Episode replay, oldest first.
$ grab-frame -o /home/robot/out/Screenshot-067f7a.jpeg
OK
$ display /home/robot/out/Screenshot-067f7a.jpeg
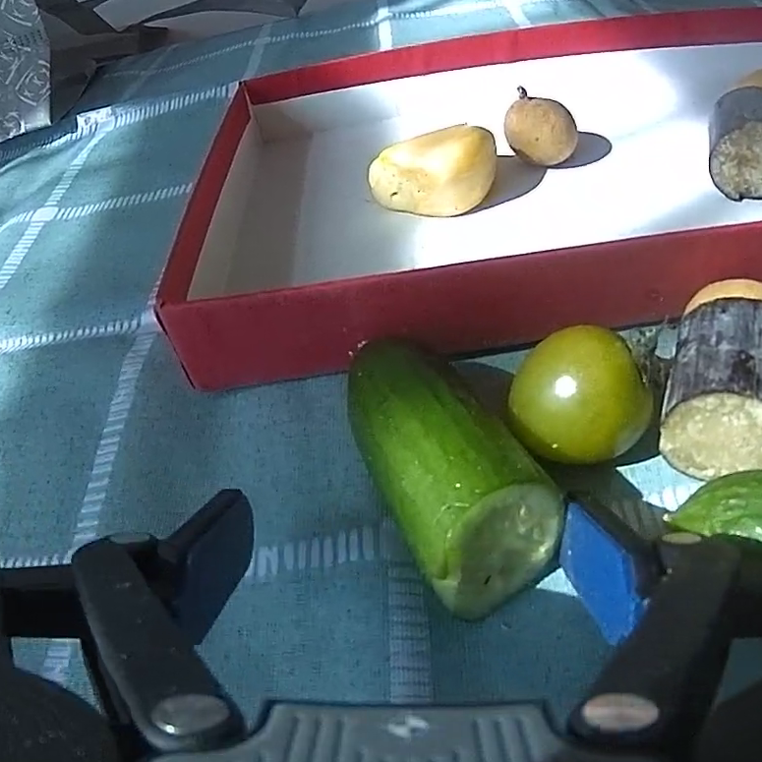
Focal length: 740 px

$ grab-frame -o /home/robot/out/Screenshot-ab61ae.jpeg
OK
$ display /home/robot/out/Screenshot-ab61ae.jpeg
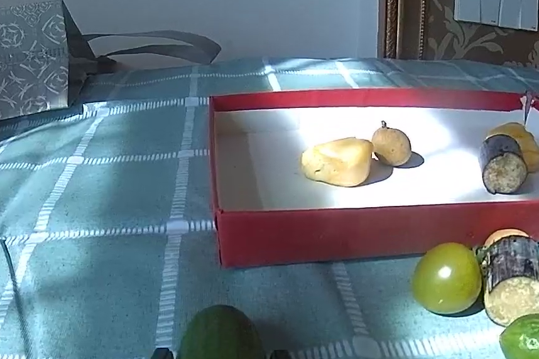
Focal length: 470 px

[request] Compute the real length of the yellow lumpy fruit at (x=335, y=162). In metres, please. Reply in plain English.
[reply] The real-world length of the yellow lumpy fruit at (x=335, y=162) comes to approximately 0.047 m.
